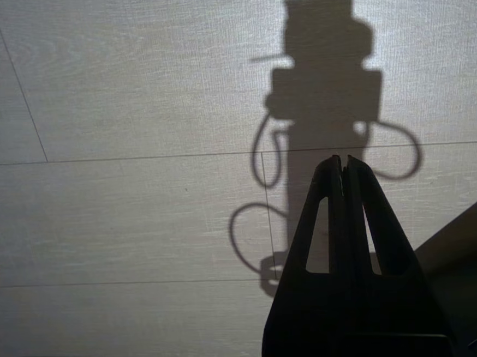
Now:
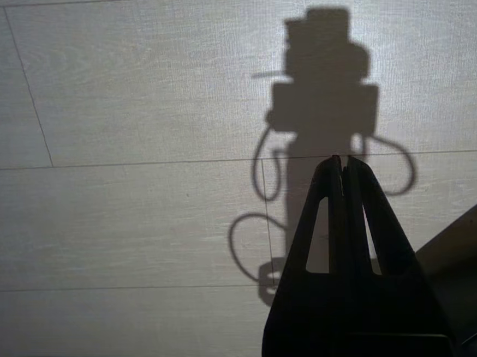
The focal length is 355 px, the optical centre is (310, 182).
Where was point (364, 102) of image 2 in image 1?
[367, 92]
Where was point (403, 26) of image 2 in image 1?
[409, 11]
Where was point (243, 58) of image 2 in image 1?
[240, 46]
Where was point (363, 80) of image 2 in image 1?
[366, 64]
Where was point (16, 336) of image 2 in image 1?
[18, 331]
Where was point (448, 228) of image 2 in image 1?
[454, 221]
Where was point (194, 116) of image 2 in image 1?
[191, 109]
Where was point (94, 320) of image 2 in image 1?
[95, 314]
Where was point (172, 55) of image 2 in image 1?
[166, 44]
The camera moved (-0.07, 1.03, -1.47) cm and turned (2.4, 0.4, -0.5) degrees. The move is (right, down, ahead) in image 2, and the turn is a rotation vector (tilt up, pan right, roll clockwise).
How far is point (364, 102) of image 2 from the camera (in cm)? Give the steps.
In image 1: (367, 92)
Lens distortion: small
Corrected for the turn = (367, 92) rotated by (-2.4, -0.4, 0.5) degrees = (365, 108)
Parallax in y = 108 − 102 = 6 px, too small to triangulate
Depth by eye ≈ 44.1 cm
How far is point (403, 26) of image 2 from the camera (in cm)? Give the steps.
In image 1: (409, 11)
Lens distortion: small
Corrected for the turn = (409, 11) rotated by (-2.4, -0.4, 0.5) degrees = (406, 30)
Parallax in y = 30 − 26 = 4 px, too small to triangulate
Depth by eye ≈ 41.1 cm
